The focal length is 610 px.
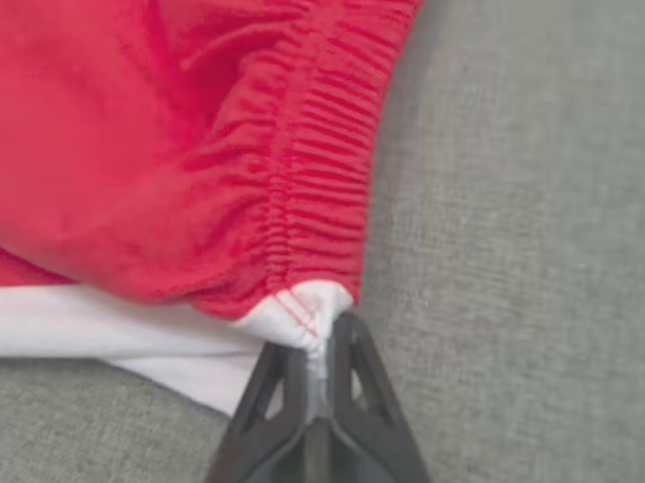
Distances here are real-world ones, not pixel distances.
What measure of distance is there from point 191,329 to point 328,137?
46 millimetres

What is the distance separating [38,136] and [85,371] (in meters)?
0.06

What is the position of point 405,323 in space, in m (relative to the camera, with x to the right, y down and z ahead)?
(0.015, 0.015, 0.111)

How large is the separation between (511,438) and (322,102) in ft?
0.24

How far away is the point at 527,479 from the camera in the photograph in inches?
3.80

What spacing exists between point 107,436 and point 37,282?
0.124 feet

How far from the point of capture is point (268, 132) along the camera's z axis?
123 mm

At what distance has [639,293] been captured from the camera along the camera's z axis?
10.8 cm

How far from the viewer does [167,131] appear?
0.14 meters

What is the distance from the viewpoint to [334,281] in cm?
10.7

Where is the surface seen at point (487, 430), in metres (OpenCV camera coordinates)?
(0.028, 0.032, 0.101)

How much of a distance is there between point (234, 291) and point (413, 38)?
3.03 inches

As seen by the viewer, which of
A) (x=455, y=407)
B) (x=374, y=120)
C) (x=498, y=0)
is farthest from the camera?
(x=498, y=0)

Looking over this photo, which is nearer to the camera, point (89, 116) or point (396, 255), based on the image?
point (396, 255)

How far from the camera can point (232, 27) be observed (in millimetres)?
140

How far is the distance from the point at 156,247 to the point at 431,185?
56 mm

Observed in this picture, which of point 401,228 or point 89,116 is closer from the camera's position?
point 401,228

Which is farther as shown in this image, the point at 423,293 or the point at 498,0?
the point at 498,0

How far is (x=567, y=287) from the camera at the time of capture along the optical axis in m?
0.11

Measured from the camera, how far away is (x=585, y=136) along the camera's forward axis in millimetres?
125

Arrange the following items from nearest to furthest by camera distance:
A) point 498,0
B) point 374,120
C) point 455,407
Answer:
point 455,407 < point 374,120 < point 498,0

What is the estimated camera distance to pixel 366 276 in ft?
0.39

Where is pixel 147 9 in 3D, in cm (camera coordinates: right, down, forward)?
(-4.5, -5.9, 15.8)
